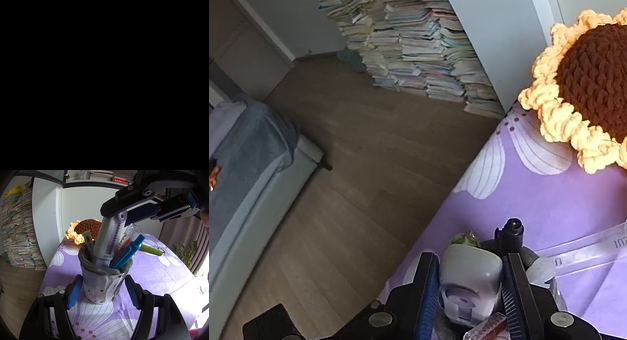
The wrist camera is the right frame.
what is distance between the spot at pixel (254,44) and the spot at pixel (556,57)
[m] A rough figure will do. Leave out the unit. 3.82
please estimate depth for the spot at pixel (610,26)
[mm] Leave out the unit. 235
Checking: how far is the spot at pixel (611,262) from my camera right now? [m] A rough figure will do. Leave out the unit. 0.20
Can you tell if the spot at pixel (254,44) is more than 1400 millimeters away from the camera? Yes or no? yes
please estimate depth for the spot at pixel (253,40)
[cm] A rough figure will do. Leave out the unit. 308
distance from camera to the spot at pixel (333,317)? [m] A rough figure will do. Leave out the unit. 0.97
